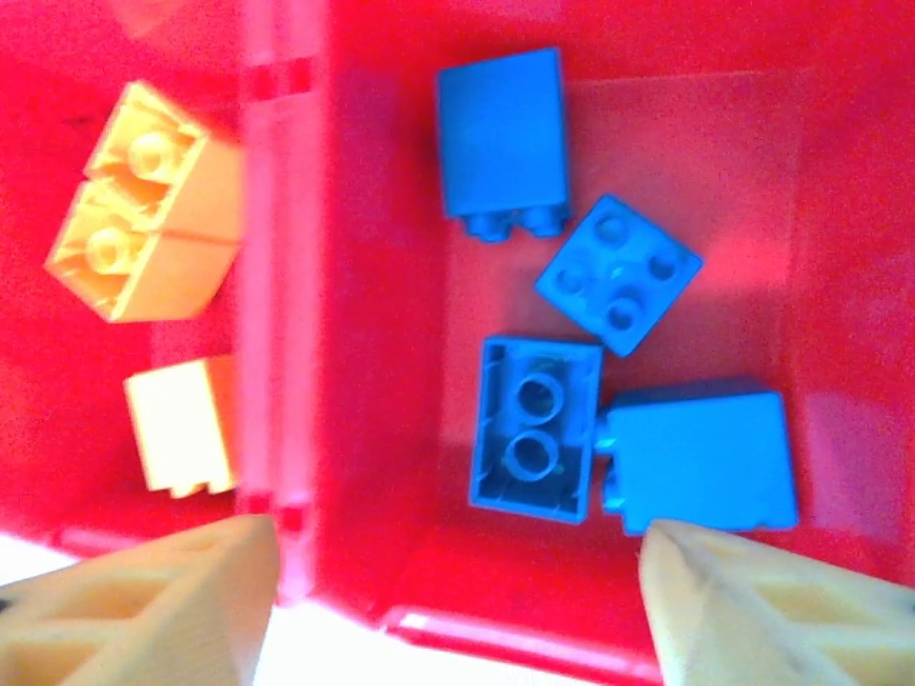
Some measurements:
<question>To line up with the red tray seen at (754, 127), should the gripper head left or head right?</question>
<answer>Right.</answer>
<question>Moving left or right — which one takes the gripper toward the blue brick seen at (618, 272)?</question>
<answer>Right.</answer>
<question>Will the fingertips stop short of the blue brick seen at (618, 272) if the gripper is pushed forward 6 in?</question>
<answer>No.</answer>
